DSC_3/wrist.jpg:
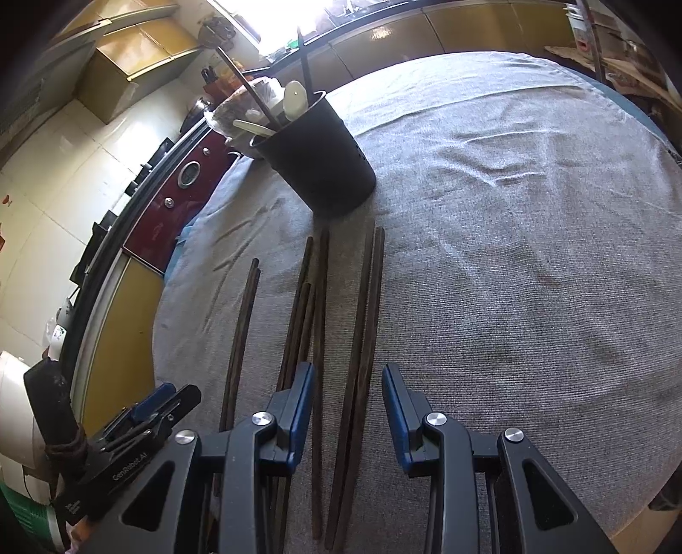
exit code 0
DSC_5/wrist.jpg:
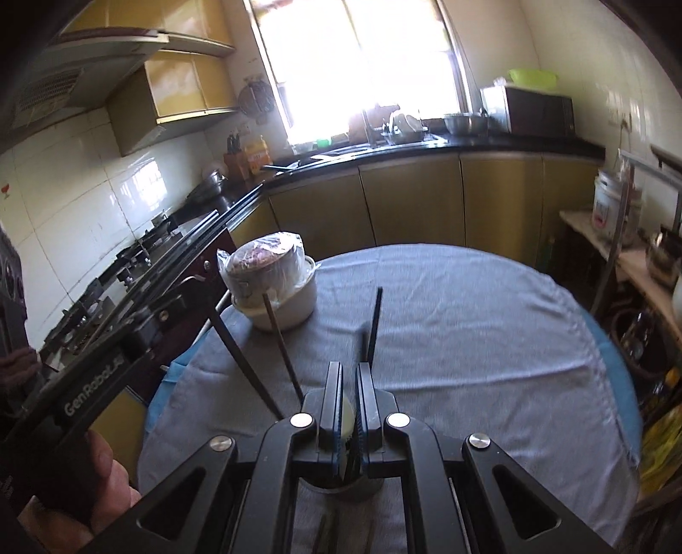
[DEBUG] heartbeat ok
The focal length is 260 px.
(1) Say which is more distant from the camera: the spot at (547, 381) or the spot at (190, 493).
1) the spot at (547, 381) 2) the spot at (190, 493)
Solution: 1)
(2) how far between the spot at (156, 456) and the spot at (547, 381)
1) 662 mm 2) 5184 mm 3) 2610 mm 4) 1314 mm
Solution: 1)
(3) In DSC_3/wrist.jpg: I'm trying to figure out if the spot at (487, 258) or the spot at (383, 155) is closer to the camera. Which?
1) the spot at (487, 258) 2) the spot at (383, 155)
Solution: 1)
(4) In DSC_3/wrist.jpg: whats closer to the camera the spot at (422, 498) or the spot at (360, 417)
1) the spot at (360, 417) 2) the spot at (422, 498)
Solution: 2)
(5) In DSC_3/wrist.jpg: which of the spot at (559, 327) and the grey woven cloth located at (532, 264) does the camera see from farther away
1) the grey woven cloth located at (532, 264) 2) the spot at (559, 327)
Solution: 1)
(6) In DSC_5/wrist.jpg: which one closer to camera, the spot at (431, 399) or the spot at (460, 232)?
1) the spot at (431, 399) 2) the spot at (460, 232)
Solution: 1)
